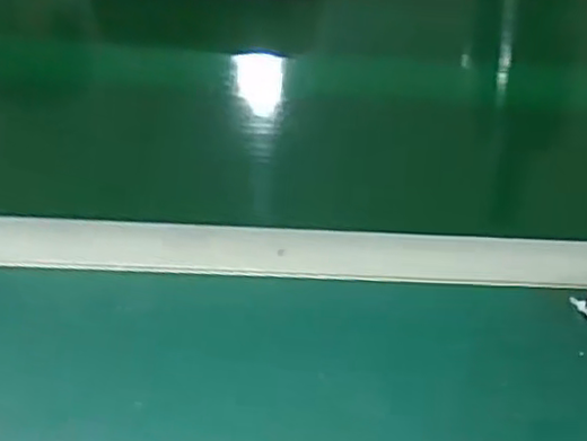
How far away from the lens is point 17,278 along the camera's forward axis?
1.580ft

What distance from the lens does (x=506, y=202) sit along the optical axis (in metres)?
1.001

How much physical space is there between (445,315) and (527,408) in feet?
0.263

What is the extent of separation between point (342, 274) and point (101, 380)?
0.523 ft

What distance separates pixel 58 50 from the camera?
148.8 centimetres

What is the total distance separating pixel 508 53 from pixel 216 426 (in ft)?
2.216

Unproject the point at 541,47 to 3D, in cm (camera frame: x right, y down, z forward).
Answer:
(32.6, -22.3, 93.9)

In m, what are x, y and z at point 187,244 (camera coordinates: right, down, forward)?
(-0.067, 0.018, 0.494)

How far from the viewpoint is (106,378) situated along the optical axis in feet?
1.408

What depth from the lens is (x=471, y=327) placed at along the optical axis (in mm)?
429

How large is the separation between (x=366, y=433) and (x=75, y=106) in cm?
128.9

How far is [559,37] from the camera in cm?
94.0

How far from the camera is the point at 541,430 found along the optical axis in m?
0.376

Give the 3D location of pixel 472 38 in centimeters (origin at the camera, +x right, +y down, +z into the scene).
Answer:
(26.6, -26.2, 106.8)

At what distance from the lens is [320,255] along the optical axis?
1.564 ft

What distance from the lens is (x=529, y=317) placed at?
1.408ft
